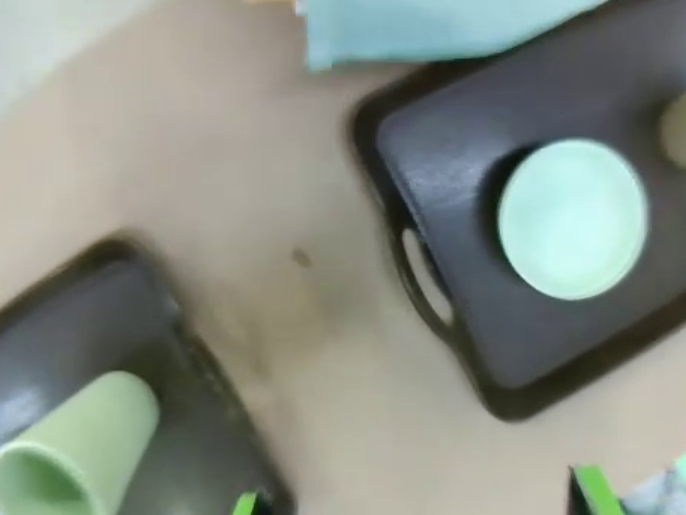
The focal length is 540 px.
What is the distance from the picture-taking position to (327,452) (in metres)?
0.459

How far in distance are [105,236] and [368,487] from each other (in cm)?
31.7

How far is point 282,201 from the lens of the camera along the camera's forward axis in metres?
0.419

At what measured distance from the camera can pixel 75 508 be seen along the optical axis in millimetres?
305

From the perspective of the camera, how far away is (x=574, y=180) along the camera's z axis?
403mm

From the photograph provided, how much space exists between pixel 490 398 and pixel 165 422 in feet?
0.912

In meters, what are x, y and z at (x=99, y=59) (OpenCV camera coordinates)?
(-0.193, -0.157, 0.383)

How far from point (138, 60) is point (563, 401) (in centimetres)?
48.0

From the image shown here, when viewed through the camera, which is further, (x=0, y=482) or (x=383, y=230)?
(x=383, y=230)

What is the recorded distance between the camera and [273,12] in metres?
0.395

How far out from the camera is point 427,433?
0.467 meters

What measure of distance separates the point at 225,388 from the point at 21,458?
18.2 cm

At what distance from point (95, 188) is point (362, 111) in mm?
216

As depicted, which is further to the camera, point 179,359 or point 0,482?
point 179,359

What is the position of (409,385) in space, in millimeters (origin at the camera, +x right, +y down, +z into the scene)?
(56, 109, 456)

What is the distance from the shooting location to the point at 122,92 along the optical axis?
389 mm

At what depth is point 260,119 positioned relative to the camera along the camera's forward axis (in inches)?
16.02

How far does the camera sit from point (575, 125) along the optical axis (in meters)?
0.428

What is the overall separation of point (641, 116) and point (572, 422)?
0.302m

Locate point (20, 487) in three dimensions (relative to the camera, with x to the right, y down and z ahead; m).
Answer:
(-0.213, 0.144, 0.289)
